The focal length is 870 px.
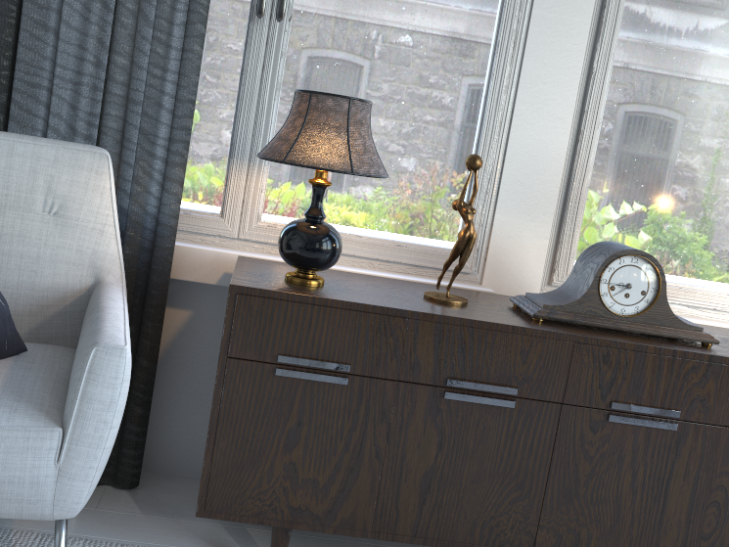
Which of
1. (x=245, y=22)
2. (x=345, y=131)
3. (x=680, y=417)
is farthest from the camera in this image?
(x=245, y=22)

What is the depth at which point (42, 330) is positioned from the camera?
1857 mm

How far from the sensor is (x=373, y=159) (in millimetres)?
1741

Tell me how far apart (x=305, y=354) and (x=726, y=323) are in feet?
3.93

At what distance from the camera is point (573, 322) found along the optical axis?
1.83 m

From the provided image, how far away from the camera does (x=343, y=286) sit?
188cm

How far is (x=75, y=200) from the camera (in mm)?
1838

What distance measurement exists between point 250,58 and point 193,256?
504 millimetres

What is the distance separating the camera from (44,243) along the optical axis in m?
1.83

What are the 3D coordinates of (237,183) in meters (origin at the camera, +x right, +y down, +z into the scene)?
(-0.32, -0.22, 2.13)

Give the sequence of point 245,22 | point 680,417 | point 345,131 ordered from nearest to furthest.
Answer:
1. point 345,131
2. point 680,417
3. point 245,22

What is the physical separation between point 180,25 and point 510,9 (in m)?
0.80

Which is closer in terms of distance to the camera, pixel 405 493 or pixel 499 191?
pixel 405 493

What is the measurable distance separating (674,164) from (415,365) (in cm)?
98

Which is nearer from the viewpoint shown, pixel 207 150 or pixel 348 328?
pixel 348 328

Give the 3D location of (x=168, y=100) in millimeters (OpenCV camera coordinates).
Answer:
(-456, -403, 1987)

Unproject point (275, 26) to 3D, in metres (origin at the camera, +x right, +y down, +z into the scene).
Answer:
(-0.22, -0.60, 2.08)

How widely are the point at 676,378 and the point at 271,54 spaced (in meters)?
1.17

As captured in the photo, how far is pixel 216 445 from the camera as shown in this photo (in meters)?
1.73

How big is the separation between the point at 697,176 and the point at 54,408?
5.49ft

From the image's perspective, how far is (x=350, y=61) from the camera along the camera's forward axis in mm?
2136

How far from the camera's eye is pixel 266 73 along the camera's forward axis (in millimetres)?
2093

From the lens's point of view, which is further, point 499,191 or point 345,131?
point 499,191
